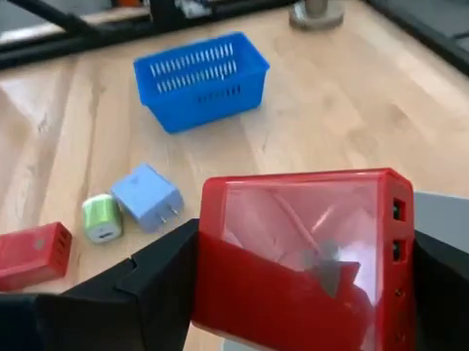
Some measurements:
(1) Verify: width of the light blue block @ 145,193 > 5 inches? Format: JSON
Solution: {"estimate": false}
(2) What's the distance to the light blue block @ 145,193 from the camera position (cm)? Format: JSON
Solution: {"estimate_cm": 29.4}
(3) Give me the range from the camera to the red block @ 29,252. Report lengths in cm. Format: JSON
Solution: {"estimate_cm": 26.4}
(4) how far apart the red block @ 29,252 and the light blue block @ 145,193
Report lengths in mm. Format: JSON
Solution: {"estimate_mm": 104}
